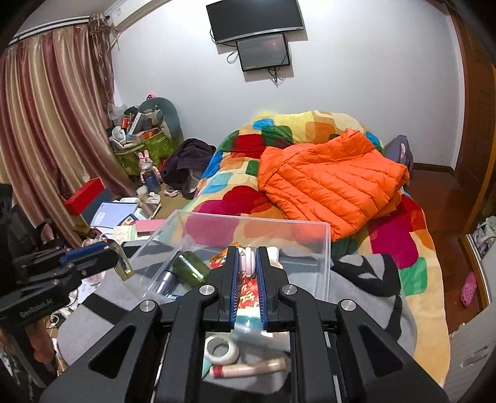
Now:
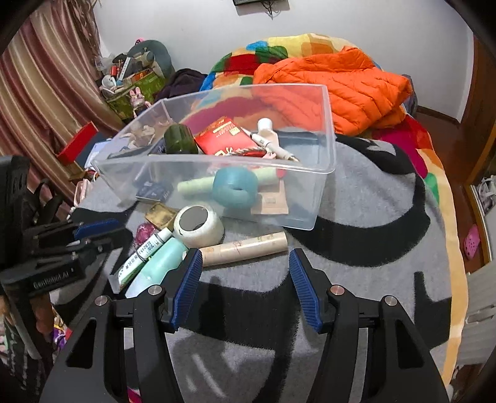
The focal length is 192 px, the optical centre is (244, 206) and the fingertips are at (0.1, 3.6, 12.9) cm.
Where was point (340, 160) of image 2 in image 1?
[333, 289]
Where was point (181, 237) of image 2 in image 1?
[210, 359]
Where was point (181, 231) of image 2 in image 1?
[209, 355]
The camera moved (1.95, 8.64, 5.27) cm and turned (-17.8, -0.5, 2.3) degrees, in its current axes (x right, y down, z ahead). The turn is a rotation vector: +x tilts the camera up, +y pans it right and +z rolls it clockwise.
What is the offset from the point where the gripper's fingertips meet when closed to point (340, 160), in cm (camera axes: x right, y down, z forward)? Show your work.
In image 1: (333, 289)
Lens distortion: too large to triangulate
Depth ≈ 18.9 cm
Right of the camera ≈ 10.7 cm
Down from the camera ≈ -5.0 cm
Offset = (right, down, depth) - fingertips = (10.7, -5.0, 18.9) - (0.1, 3.6, 12.9) = (10.6, -8.6, 6.0) cm
If I closed now, would that point be between the fingertips? no
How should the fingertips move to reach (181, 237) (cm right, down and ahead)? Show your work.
In image 1: (210, 359)
Lens distortion: too large to triangulate
Depth ≈ 14.3 cm
Right of the camera ≈ -4.9 cm
Down from the camera ≈ 2.4 cm
Offset = (right, down, depth) - fingertips = (-4.9, 2.4, 14.3) - (0.1, 3.6, 12.9) = (-5.0, -1.2, 1.4) cm
If I closed now, would that point be between the fingertips? no
